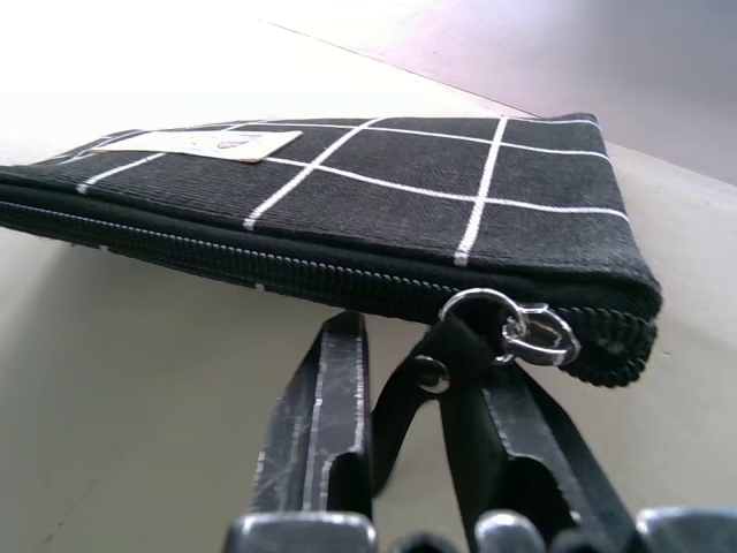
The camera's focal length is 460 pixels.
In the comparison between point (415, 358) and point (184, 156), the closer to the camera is point (415, 358).
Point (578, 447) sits 6.3 cm from the camera.
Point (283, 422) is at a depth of 6.4 cm.
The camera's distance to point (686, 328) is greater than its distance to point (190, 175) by 2.5 cm.
